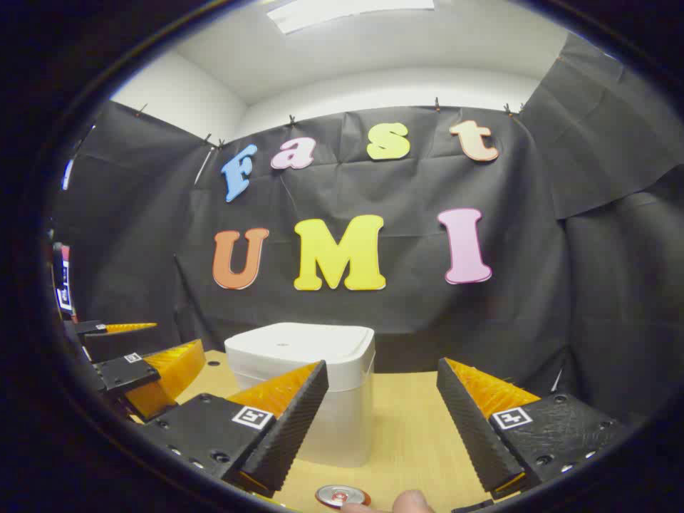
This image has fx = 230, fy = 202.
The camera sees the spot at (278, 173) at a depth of 1005 mm.
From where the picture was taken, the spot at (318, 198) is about 905 mm away.
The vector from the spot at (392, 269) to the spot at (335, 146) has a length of 711 mm.
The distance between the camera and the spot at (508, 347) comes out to 597 mm.
